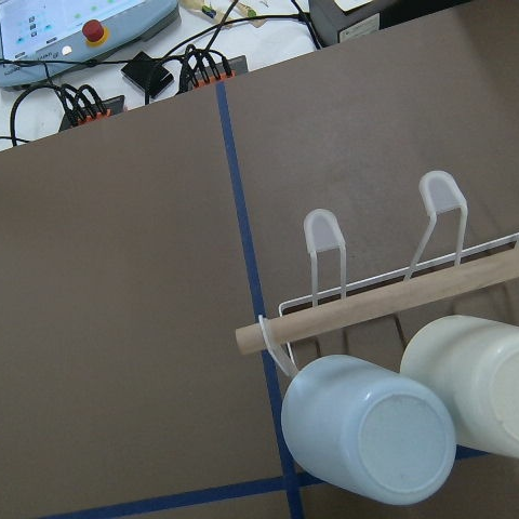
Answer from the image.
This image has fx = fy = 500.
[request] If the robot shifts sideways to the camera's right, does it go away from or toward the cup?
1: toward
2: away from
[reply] 1: toward
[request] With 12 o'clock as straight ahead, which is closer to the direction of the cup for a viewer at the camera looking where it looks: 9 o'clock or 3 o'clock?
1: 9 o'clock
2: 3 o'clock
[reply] 2: 3 o'clock
